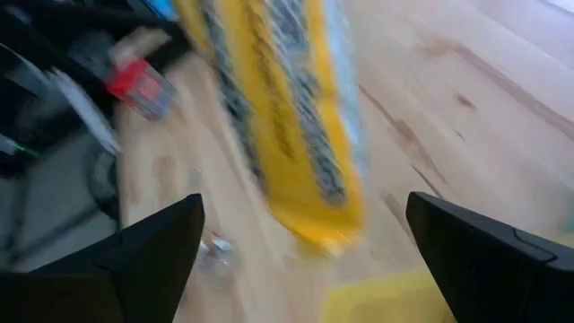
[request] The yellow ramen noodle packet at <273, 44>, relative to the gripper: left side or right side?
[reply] The yellow ramen noodle packet at <273, 44>? left.
